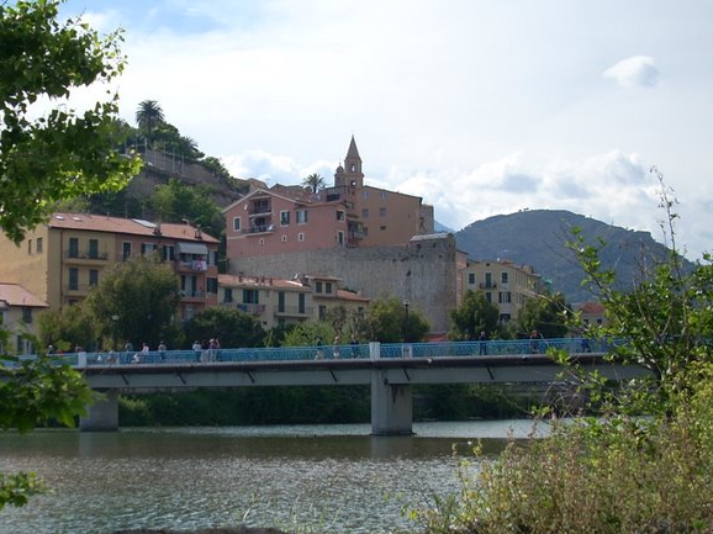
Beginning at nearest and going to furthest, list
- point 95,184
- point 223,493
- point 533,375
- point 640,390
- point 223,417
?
1. point 95,184
2. point 640,390
3. point 223,493
4. point 533,375
5. point 223,417

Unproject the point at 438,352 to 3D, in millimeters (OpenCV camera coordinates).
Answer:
(3769, 3960, 50897)

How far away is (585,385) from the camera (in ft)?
42.5

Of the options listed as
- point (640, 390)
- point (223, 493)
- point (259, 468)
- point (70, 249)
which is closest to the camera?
point (640, 390)

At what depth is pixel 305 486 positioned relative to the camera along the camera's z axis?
87.5 ft

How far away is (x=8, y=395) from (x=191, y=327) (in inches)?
2530

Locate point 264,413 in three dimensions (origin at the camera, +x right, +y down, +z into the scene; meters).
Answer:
(-5.49, 8.76, 64.46)

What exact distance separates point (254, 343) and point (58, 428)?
1854 cm

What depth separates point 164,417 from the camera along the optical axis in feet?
202

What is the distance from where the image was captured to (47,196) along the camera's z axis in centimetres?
888

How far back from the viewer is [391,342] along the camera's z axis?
252 feet

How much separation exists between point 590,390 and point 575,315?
1.24m

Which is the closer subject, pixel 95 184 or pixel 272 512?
pixel 95 184

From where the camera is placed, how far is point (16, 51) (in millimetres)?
8368

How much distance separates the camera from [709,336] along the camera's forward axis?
13.9 meters

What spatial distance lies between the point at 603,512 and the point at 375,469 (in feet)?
76.6

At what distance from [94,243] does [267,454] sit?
137ft

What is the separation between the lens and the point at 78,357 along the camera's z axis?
5391cm

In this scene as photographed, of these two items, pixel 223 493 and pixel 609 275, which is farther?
pixel 223 493

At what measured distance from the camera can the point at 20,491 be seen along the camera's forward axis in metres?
8.04

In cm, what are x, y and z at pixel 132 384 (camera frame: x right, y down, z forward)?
(-1129, 592, 5400)

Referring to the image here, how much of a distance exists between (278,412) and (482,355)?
20.3 m

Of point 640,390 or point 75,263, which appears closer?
point 640,390
